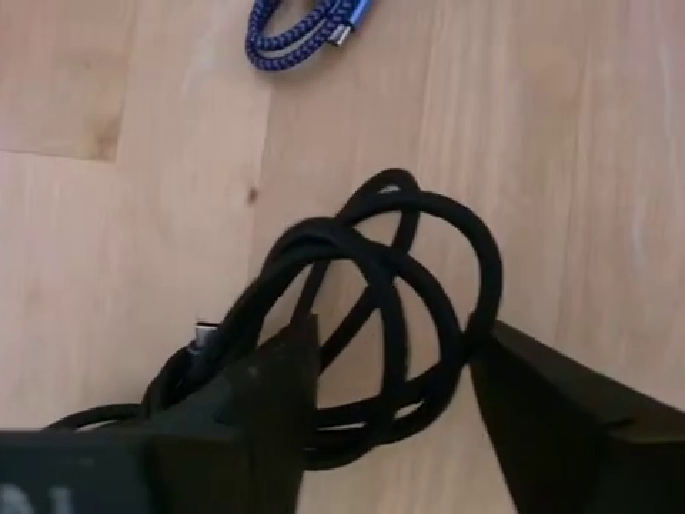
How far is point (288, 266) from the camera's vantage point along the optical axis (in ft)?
0.32

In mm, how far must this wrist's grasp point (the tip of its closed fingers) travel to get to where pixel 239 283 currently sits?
52

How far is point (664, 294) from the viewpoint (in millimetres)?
128

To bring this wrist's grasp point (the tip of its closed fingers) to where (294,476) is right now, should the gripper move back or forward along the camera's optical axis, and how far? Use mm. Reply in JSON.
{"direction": "back", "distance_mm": 26}

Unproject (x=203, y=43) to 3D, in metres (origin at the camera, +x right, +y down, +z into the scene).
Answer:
(-0.043, -0.066, 0.143)

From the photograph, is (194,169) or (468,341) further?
(194,169)

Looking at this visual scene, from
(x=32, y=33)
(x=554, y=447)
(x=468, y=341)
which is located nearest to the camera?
(x=554, y=447)

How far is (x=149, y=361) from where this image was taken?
0.14 metres

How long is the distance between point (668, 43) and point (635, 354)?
9.1cm

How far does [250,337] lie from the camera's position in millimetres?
107

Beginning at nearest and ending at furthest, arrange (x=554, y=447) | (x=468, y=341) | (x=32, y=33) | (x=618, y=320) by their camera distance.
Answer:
(x=554, y=447) → (x=468, y=341) → (x=618, y=320) → (x=32, y=33)

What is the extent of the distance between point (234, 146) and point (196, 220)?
0.082 ft

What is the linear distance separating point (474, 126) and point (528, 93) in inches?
0.74

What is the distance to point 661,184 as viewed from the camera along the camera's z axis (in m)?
0.13

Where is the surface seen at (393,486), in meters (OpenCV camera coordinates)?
(0.014, 0.064, 0.128)

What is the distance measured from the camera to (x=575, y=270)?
5.11 inches

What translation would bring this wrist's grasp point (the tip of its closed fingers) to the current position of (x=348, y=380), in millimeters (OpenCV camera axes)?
(-10, 15, 21)

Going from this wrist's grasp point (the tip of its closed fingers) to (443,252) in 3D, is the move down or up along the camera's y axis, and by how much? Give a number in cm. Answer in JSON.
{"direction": "up", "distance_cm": 2.1}

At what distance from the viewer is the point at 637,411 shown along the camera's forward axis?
6.0 cm

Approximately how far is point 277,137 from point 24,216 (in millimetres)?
82

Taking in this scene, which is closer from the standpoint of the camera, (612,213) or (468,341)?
(468,341)

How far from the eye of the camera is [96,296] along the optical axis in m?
0.14

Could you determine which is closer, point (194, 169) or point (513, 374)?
point (513, 374)

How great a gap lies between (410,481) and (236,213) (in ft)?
0.30

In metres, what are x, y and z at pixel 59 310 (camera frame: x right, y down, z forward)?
(-0.085, 0.016, 0.140)

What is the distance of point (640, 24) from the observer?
13.4 centimetres

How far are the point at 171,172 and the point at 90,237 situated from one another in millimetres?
32
